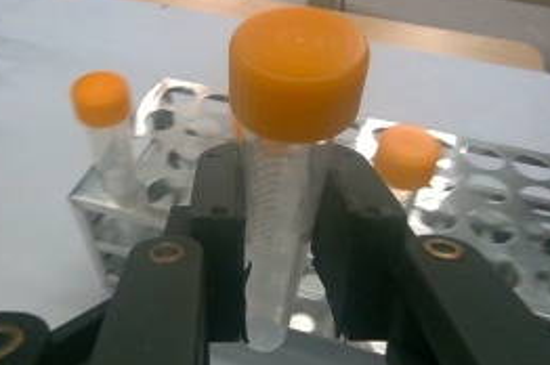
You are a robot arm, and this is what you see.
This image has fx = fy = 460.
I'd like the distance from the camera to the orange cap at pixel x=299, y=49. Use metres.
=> about 0.062 m
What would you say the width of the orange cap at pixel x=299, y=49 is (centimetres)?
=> about 1.9 cm
